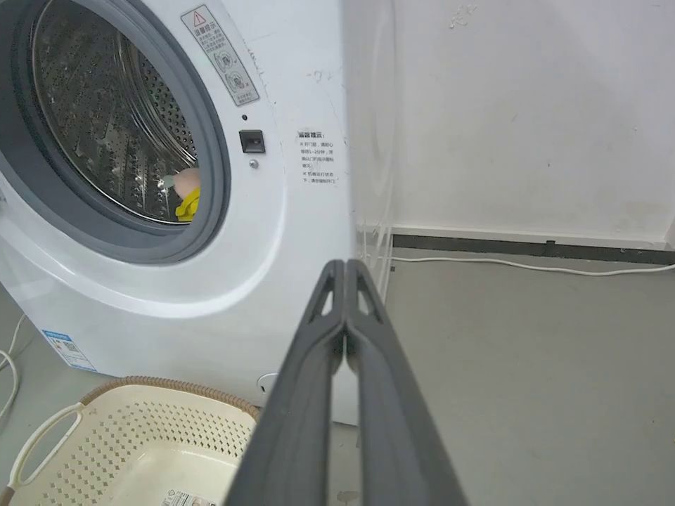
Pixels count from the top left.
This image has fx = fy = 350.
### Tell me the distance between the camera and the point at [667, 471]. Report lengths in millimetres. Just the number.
482

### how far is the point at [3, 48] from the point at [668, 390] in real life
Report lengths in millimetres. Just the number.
1101

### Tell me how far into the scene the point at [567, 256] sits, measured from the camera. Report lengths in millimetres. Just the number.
860

